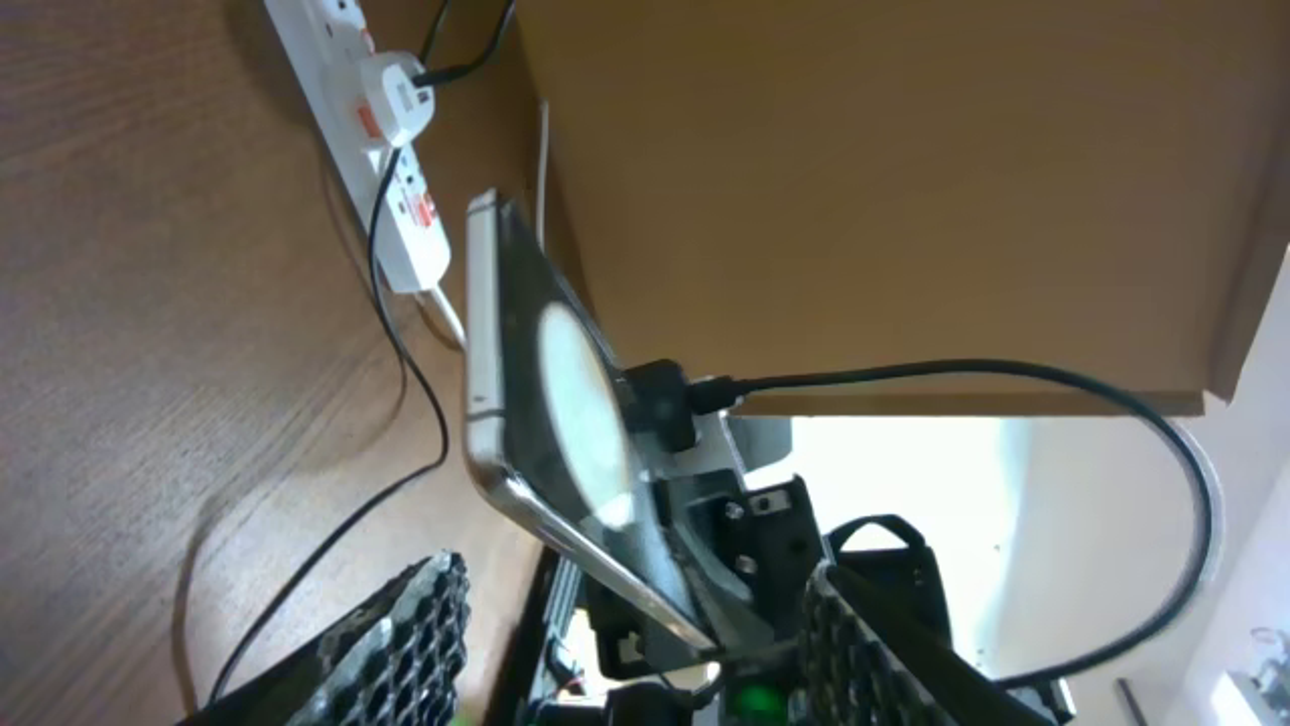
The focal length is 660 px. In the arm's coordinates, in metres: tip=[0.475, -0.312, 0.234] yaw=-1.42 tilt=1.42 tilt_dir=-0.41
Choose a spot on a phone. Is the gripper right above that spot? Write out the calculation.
Phone: pixel (575, 485)
Spot straight below the gripper: left of the picture
Error right in the picture ≈ 0.016 m
Error up in the picture ≈ 0.025 m
Picture right, in the arm's axes = (cos(yaw), sin(yaw)) = (cos(-1.42), sin(-1.42)) = (0.150, -0.989)
Picture up, in the arm's axes = (-sin(yaw), cos(yaw)) = (0.989, 0.150)
Move = error right × picture right + error up × picture up = 0.016 × (0.150, -0.989) + 0.025 × (0.989, 0.150) = (0.027, -0.012) m
Target = tip + move = (0.475, -0.312) + (0.027, -0.012) = (0.502, -0.324) m
Distance to move = √(0.027² + (-0.012)²) = 0.030 m
Lined up (within 0.02 m)? 0.030 ≥ 0.02, so no
